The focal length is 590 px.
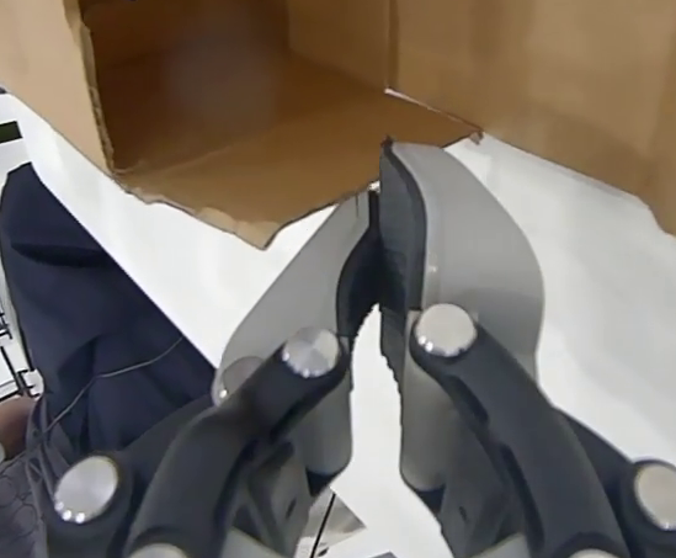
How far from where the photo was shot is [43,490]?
2.844 ft

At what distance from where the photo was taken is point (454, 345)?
83 mm

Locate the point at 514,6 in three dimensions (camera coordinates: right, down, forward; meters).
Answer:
(0.037, -0.059, 0.117)

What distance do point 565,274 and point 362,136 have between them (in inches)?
2.48

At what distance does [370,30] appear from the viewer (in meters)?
0.154

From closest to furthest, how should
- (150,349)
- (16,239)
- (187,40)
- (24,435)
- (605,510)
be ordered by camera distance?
(605,510), (187,40), (16,239), (150,349), (24,435)

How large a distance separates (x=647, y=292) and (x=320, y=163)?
0.081 m

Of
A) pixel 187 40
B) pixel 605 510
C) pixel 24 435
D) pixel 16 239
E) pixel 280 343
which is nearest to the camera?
pixel 605 510

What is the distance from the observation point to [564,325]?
0.155 m

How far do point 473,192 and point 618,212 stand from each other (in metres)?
0.050

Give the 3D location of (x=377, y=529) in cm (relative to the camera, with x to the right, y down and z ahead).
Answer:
(1.9, 12.8, 32.0)

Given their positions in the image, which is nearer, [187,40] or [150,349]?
[187,40]

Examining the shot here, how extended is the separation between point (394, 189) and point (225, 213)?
0.034 metres

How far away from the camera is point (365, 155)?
132 mm

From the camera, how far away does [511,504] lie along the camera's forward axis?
0.239 ft

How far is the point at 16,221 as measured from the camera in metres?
0.655

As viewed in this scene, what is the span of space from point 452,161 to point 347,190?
0.026 m

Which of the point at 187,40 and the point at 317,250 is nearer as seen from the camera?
the point at 317,250

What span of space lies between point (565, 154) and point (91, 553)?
11.0 cm

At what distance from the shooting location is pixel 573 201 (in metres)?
0.135

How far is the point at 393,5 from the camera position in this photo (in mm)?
144

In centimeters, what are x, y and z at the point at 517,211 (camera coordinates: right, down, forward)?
(4.6, -1.8, 15.1)

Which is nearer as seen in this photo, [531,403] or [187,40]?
[531,403]
